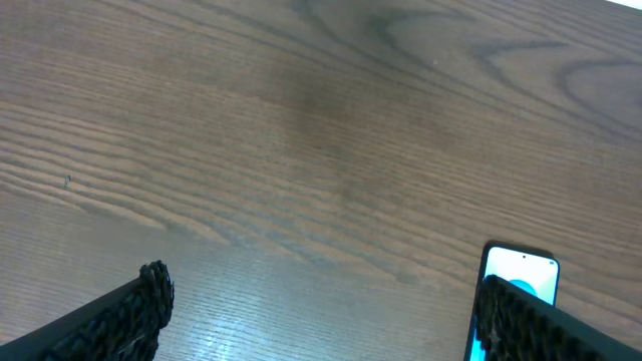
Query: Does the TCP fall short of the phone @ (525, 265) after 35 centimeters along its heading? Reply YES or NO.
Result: NO.
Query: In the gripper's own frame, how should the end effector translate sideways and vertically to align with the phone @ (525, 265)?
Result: The gripper should go 19.8 centimeters right and 14.2 centimeters down.
